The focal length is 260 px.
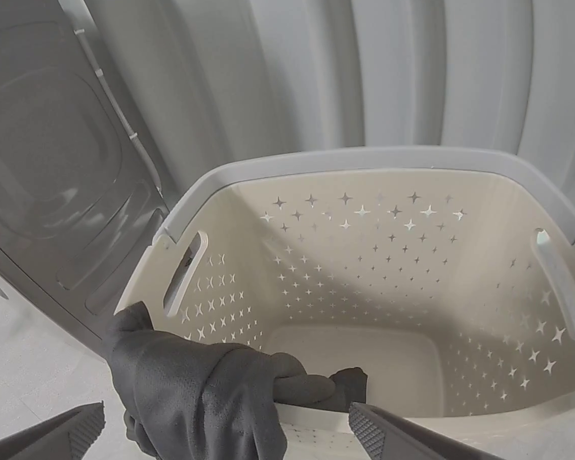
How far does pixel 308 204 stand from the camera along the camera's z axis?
0.335 m

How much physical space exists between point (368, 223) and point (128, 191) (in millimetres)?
470

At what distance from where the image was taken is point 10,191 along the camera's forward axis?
0.825 ft

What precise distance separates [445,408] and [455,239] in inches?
10.88

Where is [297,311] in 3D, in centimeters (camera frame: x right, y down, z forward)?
(2.4, 15.6, 49.4)

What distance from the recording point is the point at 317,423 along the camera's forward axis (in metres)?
0.127

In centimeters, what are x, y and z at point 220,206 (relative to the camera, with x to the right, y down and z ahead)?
(-8.2, -3.1, 32.0)

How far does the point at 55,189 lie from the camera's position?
12.93 inches

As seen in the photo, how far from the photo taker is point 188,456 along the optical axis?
10.6 centimetres

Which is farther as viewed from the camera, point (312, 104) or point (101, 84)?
point (312, 104)

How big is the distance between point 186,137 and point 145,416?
2.303 feet

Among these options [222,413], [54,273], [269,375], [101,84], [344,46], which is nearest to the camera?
[222,413]

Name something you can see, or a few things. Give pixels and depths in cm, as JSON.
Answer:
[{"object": "garment", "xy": [199, 412], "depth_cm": 9.9}]

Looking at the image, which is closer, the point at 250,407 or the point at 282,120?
the point at 250,407

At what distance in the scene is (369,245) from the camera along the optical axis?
361 millimetres

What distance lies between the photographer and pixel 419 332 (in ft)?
1.512

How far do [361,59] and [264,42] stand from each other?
0.214 metres

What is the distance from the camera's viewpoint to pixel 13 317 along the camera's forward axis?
0.643m
